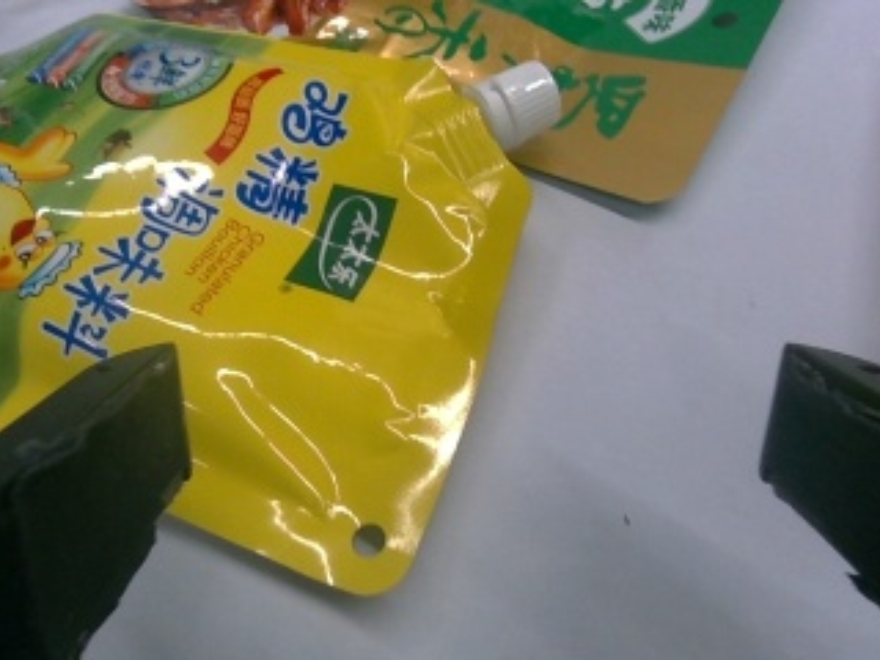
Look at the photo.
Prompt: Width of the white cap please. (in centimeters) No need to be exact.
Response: 2 cm

